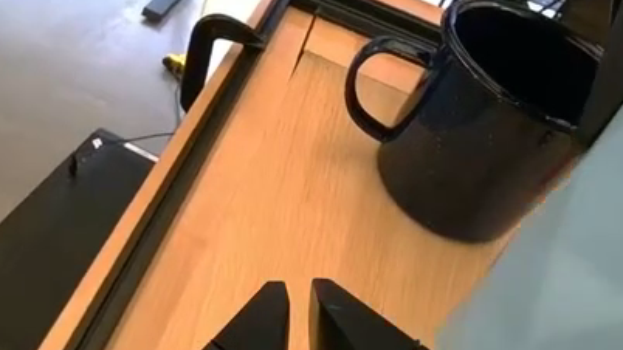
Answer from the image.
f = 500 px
[request] In this picture, how far from the camera is the dark navy mug at (496, 116)?
[reply] 8.9 inches
[request] What is the distance between pixel (527, 332) and the dark navy mug at (496, 116), measured point to point?
[reply] 4.5 inches
[request] Please report the distance between the lens and pixel (447, 89).
[reply] 9.4 inches
[request] Between pixel (447, 89) and pixel (79, 301), what's the distance?
[reply] 10.2 inches
[request] Pixel (84, 222) closer than 43 inches to the lens? True or false?
[reply] true
[request] Would you say pixel (609, 168) lies more than 10 inches from where the camera is? True or false?
[reply] false
[request] From the camera, how far is pixel (372, 149)?
[reply] 12.1 inches
